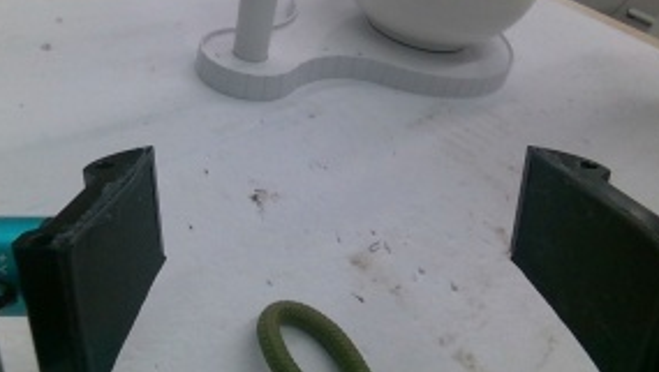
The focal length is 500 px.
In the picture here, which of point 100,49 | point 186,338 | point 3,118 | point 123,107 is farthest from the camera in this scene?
point 100,49

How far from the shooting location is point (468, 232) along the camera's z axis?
0.763ft

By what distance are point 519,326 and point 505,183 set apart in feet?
0.302

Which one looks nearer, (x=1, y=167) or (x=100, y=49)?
(x=1, y=167)

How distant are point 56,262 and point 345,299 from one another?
131 millimetres

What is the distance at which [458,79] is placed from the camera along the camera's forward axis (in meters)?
0.321

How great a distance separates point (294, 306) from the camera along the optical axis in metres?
0.171

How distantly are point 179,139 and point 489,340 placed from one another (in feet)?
0.513

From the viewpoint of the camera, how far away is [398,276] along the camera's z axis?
0.662 feet

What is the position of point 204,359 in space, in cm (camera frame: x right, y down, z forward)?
(-3.9, 5.4, 15.6)

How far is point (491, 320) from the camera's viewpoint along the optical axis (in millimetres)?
197

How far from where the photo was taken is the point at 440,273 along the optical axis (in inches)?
8.21

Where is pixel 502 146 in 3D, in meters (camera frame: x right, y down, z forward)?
(0.100, -0.023, 0.297)

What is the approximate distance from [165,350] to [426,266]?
108mm

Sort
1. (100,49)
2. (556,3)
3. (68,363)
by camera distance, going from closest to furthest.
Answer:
1. (68,363)
2. (100,49)
3. (556,3)

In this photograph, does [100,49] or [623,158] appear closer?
[100,49]

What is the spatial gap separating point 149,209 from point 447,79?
0.256 m

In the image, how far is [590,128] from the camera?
343 millimetres

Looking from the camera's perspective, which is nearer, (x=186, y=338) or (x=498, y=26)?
(x=186, y=338)

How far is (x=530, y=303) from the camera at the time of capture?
0.209 metres

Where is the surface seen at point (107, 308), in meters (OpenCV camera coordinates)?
(-0.036, 0.020, 0.080)

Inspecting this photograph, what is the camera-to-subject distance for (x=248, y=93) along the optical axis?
26.8 centimetres

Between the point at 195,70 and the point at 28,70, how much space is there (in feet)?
0.279
